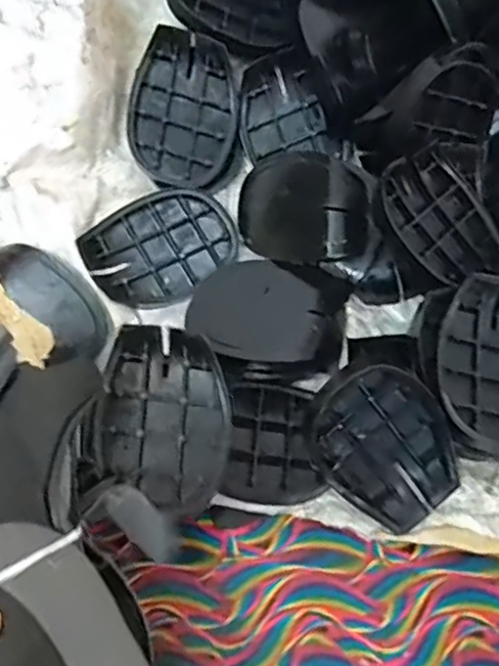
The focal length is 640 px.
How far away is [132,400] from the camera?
43.6cm

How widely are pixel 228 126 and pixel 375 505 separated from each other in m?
0.332

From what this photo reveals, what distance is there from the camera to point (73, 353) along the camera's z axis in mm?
498

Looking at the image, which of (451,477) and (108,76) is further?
(108,76)

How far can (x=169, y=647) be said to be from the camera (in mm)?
409

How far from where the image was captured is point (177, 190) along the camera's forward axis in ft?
1.774

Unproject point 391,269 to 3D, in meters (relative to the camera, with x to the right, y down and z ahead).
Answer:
(0.118, -0.053, 0.524)

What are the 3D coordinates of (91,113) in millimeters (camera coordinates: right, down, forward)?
(-133, -185, 538)

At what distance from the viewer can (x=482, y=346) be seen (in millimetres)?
463

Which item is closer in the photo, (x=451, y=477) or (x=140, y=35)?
(x=451, y=477)

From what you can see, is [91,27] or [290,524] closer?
[290,524]

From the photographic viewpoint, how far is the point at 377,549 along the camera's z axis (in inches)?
17.41

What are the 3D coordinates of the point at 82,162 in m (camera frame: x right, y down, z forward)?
(-0.142, -0.146, 0.546)

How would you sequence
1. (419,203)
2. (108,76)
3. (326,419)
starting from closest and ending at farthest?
(326,419)
(419,203)
(108,76)

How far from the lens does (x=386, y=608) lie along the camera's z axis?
423mm

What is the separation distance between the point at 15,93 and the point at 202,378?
0.270 meters

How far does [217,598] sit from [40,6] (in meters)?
0.454

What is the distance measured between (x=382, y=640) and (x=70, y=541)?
213mm

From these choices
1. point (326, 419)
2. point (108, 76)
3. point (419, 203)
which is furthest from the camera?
point (108, 76)

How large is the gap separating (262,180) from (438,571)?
0.351 meters

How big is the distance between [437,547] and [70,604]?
0.809 feet

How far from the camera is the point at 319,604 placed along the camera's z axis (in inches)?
16.72

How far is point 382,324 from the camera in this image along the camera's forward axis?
53.4cm
